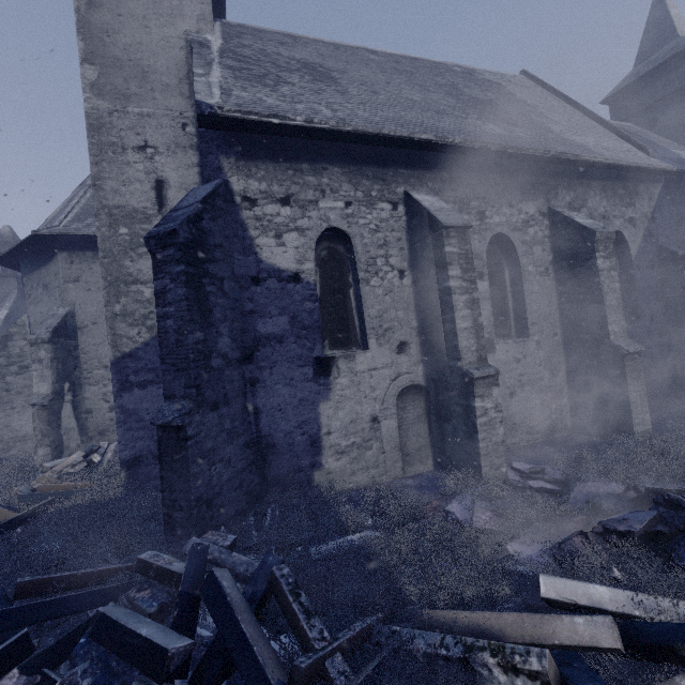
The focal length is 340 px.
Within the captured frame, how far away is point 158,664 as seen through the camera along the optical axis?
9.54 feet

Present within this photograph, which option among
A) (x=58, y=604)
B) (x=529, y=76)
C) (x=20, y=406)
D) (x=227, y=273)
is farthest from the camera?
(x=529, y=76)

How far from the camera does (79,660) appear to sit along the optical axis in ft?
11.3

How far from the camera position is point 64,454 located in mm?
10195

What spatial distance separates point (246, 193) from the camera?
6520 mm

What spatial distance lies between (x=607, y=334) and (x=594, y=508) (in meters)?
4.93

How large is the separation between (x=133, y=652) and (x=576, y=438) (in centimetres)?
956

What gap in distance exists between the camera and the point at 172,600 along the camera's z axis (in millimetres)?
3871

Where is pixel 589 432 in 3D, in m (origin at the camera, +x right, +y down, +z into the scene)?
(6.26, 2.30, 8.70)

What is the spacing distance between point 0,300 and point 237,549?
27302 mm

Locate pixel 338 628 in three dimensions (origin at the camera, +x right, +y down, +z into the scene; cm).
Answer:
(-4, 276, 330)

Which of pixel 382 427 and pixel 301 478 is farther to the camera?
pixel 382 427

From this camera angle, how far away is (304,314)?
680 cm

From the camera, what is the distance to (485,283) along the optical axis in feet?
27.2

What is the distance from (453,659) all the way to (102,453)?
11.0 metres

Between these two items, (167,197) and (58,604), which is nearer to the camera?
(58,604)

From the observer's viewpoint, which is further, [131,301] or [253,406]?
[131,301]

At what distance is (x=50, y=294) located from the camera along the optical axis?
11.4m

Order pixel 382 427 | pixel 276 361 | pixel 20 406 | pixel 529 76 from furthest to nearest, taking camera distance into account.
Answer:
pixel 529 76 → pixel 20 406 → pixel 382 427 → pixel 276 361

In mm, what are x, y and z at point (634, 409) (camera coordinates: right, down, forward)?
(6613, 1517, 7766)

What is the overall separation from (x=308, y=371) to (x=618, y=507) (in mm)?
5127

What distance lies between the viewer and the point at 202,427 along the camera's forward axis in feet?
17.1

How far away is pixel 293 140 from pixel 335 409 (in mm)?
5460
